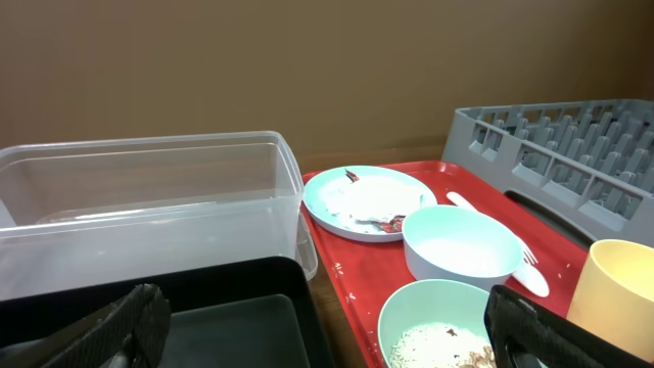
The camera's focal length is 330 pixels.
**How far back from the lens is pixel (428, 313)? Roughly is fine.**
I'd estimate 11 inches.

**How much larger is the depth of pixel (406, 88) than that of pixel (140, 55)? Roughly is fine.**
6 inches behind.

**How far are pixel (99, 142) and pixel (406, 88) from each other? Roughly is fine.**
Around 20 inches, point to point.

**From pixel (428, 313), how far is pixel (540, 268)? Roughly is fine.**
It comes to 7 inches.

**Work out how far pixel (540, 268) is from the camera's viewpoint. Roughly is fine.**
Depth: 15 inches.

